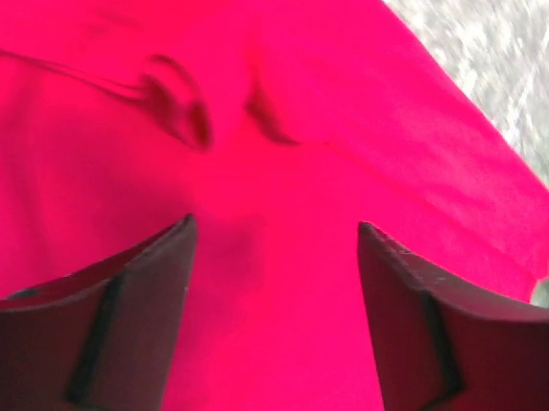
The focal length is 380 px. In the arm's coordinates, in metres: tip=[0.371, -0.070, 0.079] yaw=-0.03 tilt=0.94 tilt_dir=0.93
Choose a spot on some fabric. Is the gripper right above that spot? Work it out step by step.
Fabric: at (246, 90)
Where the gripper would land: (210, 202)
Gap right in the picture ≈ 0.015 m
Gap up in the picture ≈ 0.056 m
Picture right, in the arm's axes = (cos(yaw), sin(yaw)) = (cos(-0.03), sin(-0.03)) = (1.000, -0.030)
Picture up, in the arm's axes = (-sin(yaw), cos(yaw)) = (0.030, 1.000)
Move = gap right × picture right + gap up × picture up = 0.015 × (1.000, -0.030) + 0.056 × (0.030, 1.000) = (0.017, 0.056) m
Goal = tip + move = (0.371, -0.070) + (0.017, 0.056) = (0.388, -0.014) m
Distance to move = √(0.017² + 0.056²) = 0.059 m
Lined up (within 0.02 m)? 0.059 ≥ 0.02, so no
